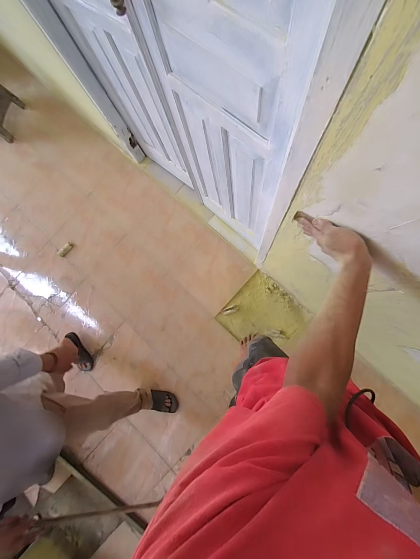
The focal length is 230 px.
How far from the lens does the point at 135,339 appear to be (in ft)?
4.73

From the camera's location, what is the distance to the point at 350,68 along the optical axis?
24.0cm

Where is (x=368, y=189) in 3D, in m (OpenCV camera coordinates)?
(0.235, -0.133, 0.345)

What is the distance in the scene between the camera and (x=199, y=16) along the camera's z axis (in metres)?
0.41

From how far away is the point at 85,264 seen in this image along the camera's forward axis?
151.7 centimetres

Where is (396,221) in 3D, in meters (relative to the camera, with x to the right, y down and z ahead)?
(0.283, -0.088, 0.353)

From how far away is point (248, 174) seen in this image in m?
0.73

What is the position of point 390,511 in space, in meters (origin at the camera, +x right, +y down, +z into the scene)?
(0.149, 0.192, 0.192)

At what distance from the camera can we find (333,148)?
12.96 inches

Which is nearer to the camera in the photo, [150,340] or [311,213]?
[311,213]

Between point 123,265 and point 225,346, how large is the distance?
81.7 centimetres

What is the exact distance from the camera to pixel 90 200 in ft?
5.13

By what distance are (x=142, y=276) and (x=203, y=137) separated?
3.085ft

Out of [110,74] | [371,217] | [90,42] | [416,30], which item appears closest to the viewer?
[416,30]

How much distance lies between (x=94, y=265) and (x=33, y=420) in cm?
95.8

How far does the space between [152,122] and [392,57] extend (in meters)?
1.07

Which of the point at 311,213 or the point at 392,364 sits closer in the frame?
the point at 311,213

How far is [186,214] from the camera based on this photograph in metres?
1.48

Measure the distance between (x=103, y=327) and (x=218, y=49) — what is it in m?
1.44

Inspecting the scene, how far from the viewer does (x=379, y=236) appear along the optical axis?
40.5 centimetres

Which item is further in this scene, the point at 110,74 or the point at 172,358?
the point at 172,358

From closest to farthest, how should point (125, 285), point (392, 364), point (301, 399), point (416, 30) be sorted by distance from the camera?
point (416, 30), point (301, 399), point (392, 364), point (125, 285)

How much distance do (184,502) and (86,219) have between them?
5.529 feet
